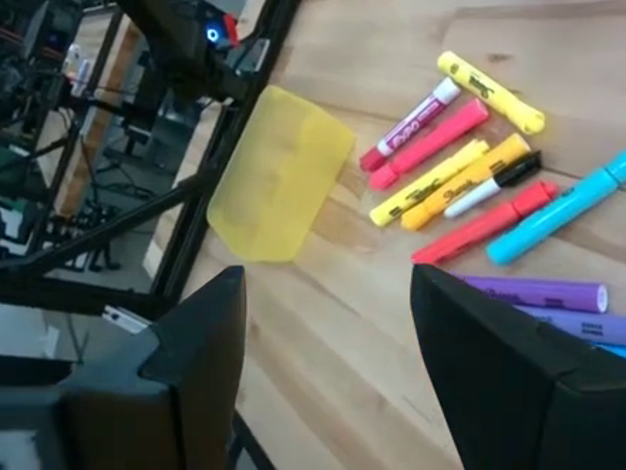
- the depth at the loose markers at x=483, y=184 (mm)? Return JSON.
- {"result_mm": 363}
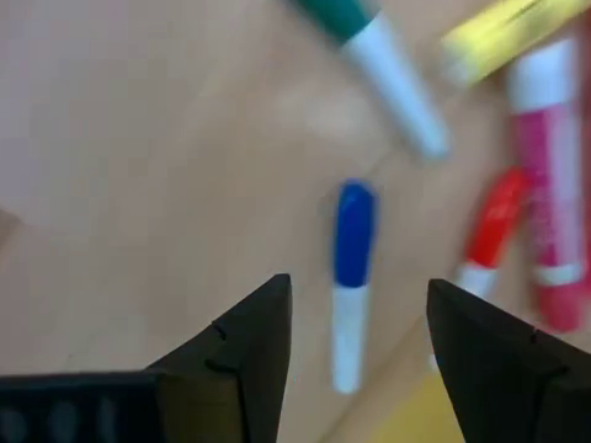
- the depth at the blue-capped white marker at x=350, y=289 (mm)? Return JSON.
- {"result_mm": 145}
